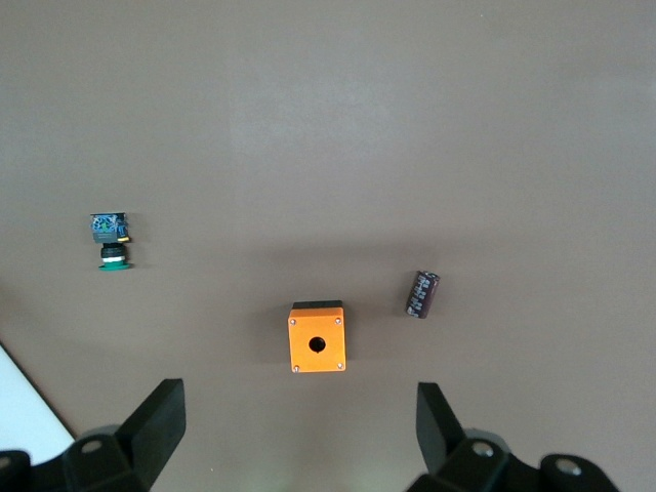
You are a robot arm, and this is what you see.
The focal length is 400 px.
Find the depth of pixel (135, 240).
Estimated at 55.7 centimeters.

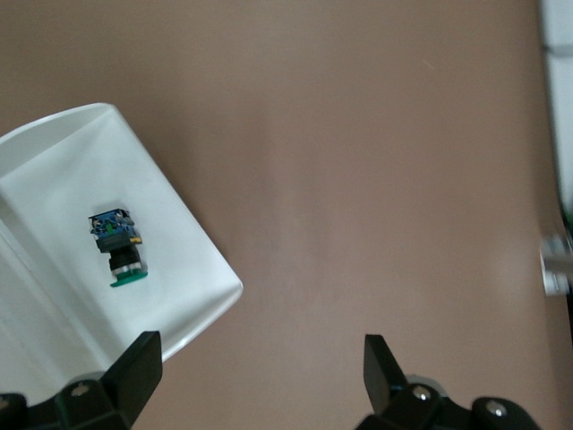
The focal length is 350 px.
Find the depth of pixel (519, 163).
Estimated at 52.5 centimeters.

